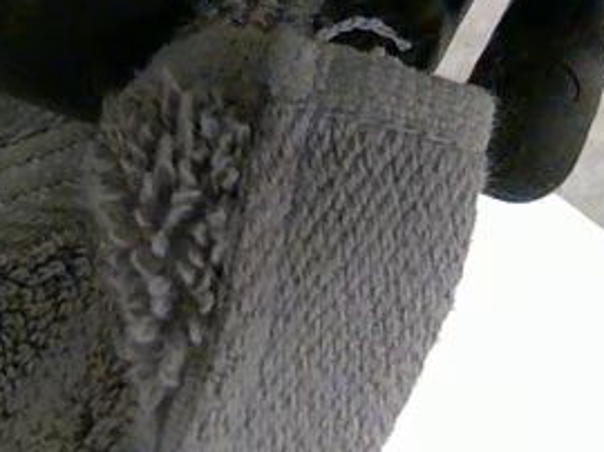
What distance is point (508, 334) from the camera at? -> 15.8 in
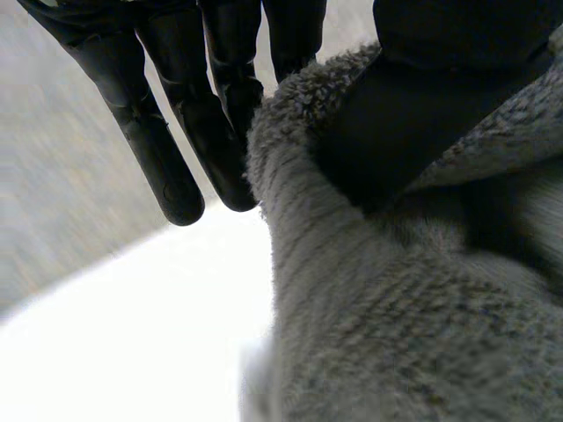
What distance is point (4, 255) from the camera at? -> 22.4 in
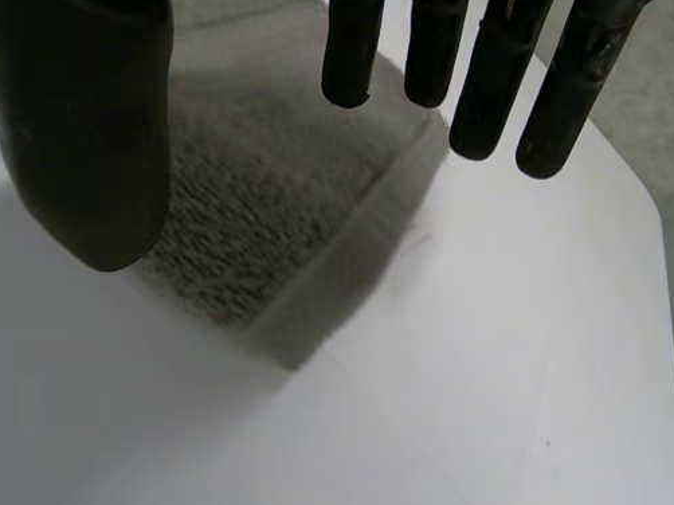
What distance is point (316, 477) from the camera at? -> 6.0 in
